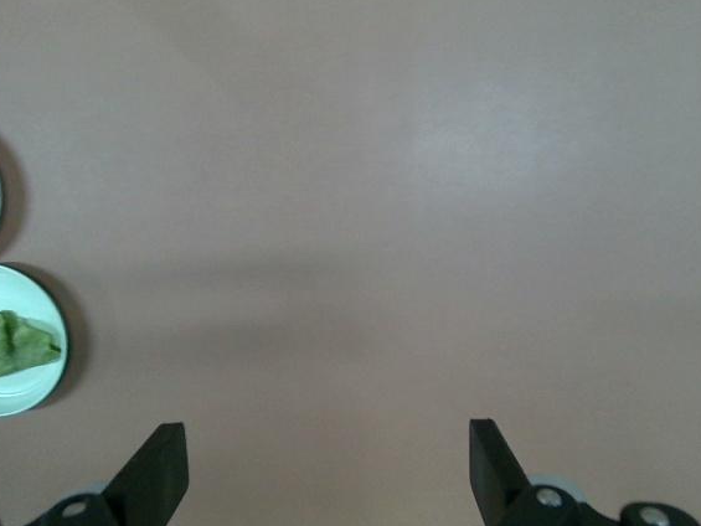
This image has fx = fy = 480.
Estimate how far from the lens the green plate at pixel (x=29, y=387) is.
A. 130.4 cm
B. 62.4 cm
B. 62.4 cm
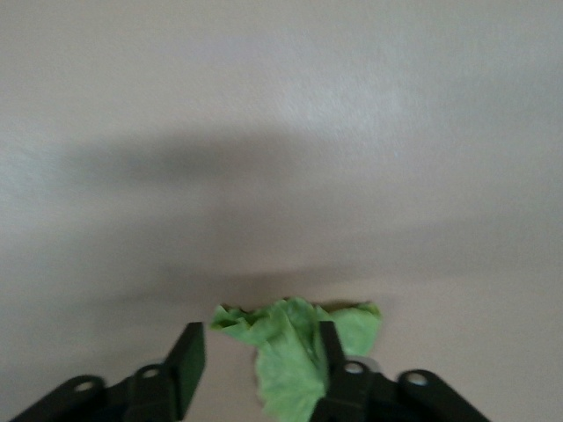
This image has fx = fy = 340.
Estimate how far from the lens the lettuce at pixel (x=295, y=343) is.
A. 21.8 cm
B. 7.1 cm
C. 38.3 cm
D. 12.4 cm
A. 21.8 cm
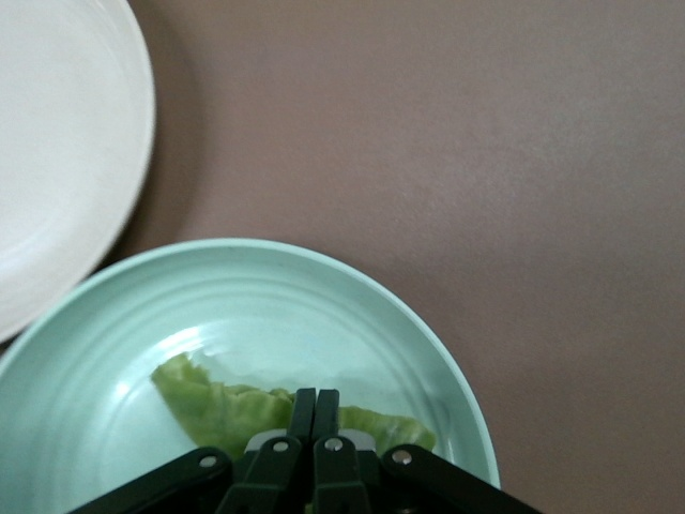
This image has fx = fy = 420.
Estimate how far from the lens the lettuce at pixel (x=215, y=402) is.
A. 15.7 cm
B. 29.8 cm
A. 15.7 cm
